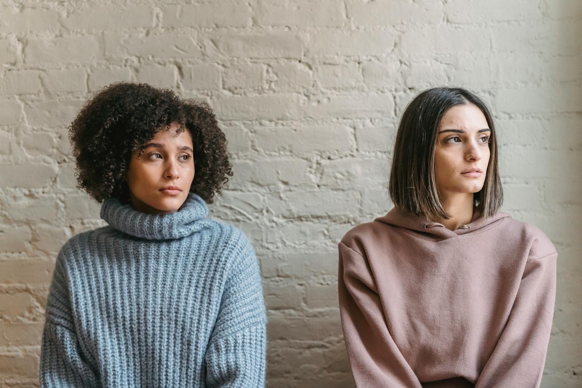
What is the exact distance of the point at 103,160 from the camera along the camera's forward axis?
4.50ft

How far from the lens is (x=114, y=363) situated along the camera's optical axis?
129 cm

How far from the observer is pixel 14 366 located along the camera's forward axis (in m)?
1.69

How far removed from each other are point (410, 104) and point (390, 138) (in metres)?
0.25

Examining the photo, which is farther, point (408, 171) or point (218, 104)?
point (218, 104)

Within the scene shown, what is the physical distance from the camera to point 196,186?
1501mm

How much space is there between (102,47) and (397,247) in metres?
1.21

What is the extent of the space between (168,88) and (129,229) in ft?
1.89

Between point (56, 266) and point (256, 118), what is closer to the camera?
point (56, 266)

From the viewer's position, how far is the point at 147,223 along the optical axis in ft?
4.37

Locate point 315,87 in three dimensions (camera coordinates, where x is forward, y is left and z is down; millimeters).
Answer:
(1685, -83, -369)

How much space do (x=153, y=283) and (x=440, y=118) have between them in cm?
90

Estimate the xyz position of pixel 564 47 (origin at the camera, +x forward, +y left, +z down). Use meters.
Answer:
(1.65, -0.93, -0.50)

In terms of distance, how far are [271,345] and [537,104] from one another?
1224mm

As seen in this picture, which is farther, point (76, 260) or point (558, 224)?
point (558, 224)

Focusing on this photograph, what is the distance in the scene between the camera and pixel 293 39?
168cm

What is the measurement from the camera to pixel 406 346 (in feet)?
4.22

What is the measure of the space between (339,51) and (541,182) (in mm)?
817

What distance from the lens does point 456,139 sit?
1.33 m

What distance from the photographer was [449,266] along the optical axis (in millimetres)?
1313

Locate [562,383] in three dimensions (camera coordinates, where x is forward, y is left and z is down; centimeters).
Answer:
(165, -92, 64)
